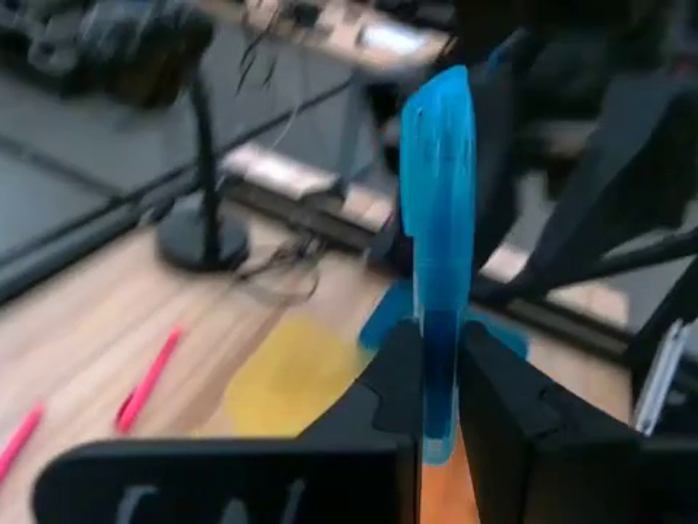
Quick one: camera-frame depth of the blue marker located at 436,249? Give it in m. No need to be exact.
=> 0.09 m
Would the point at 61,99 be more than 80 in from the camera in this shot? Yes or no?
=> Yes
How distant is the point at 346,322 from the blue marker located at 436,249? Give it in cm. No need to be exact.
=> 55 cm
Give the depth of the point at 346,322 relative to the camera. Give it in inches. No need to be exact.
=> 25 in
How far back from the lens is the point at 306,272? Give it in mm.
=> 684 mm
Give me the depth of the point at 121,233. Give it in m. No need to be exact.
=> 0.69 m
